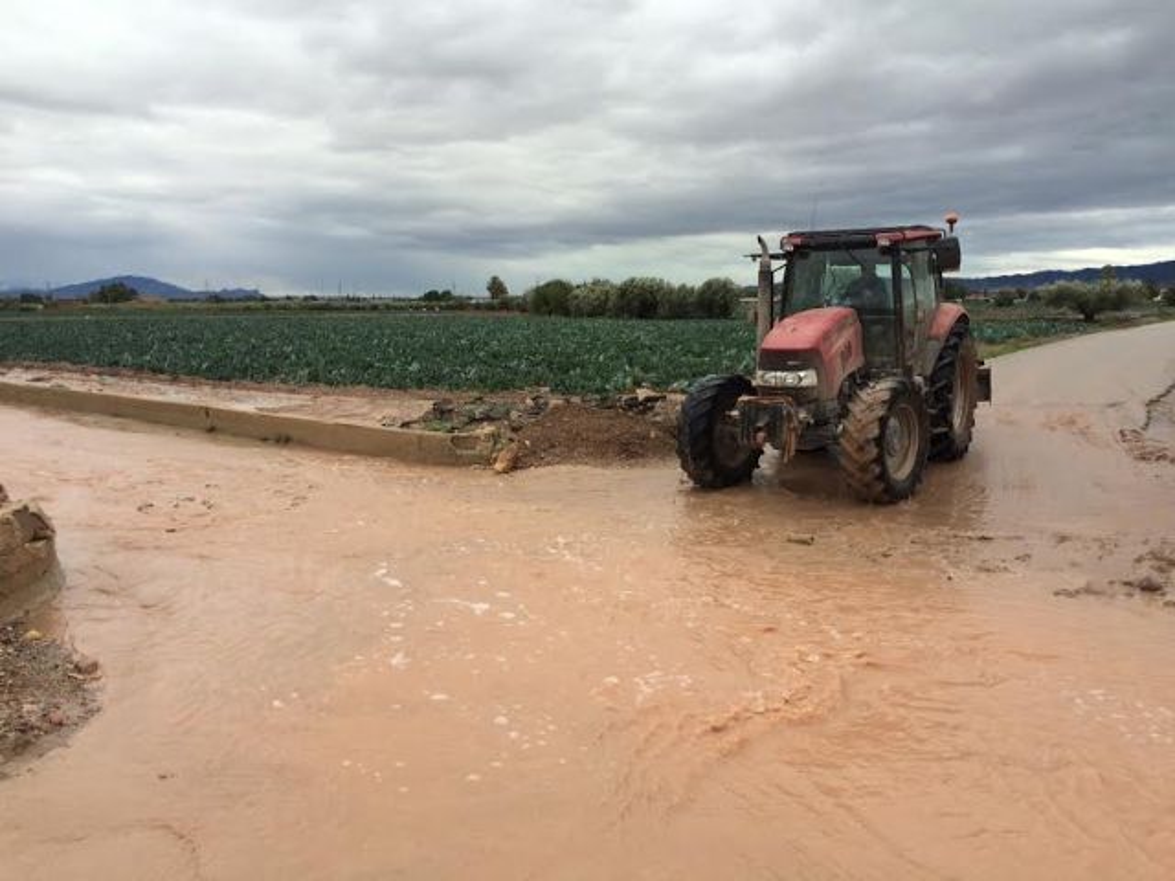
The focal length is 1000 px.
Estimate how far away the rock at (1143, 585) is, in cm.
679.7
